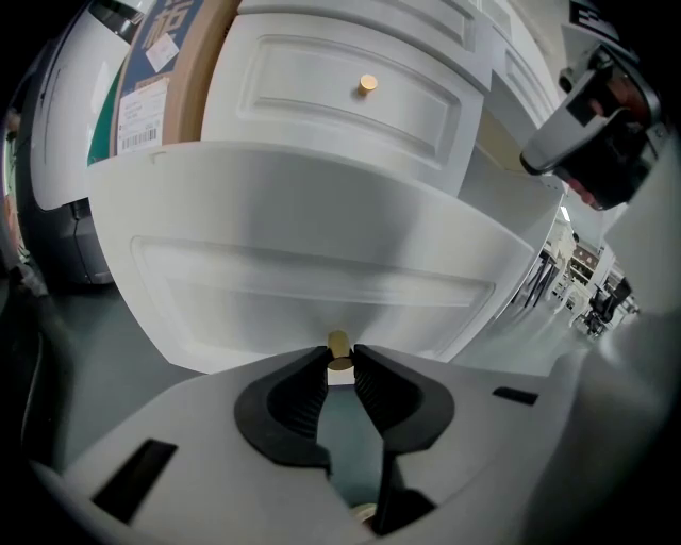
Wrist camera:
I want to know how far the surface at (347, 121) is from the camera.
approx. 15.0 cm
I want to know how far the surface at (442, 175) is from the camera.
approx. 19.7 cm
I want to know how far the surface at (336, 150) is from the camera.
approx. 16.8 cm
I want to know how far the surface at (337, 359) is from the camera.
approx. 10.5 cm
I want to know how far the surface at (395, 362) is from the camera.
approx. 7.7 cm
